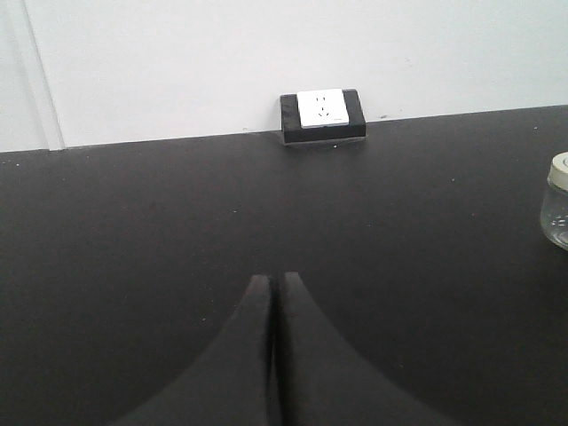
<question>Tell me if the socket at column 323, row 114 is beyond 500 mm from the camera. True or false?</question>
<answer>true</answer>
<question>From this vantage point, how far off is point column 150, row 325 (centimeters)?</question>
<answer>37.0 cm</answer>
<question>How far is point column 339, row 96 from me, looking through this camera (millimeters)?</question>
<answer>814 mm</answer>
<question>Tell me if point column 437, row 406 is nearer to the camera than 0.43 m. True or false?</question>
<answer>true</answer>
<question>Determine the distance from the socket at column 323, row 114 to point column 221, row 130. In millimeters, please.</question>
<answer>207 mm</answer>
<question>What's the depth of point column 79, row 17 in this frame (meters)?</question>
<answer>0.747 m</answer>
